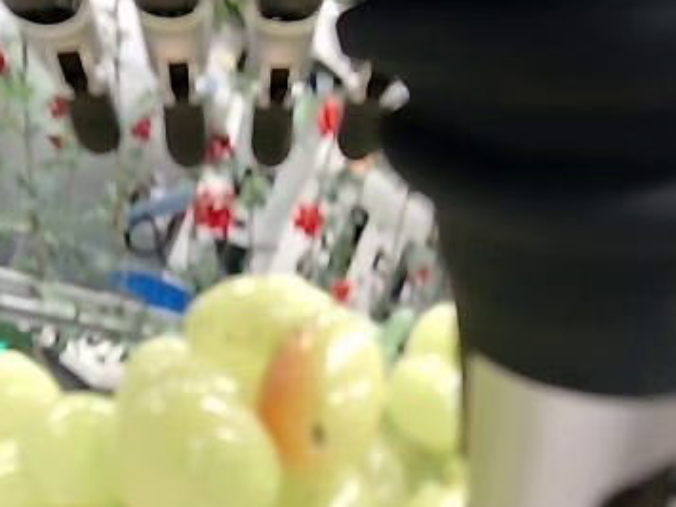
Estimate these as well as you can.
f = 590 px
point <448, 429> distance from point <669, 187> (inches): 3.7
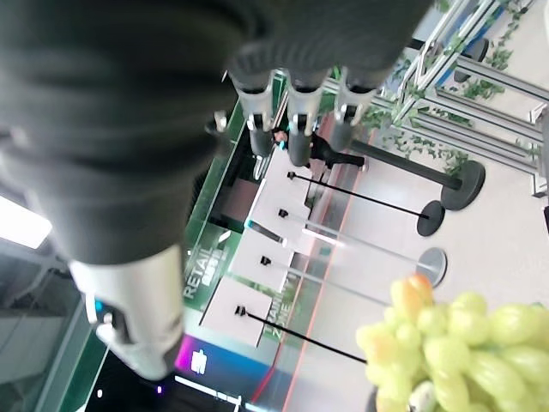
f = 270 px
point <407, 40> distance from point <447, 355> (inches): 5.8
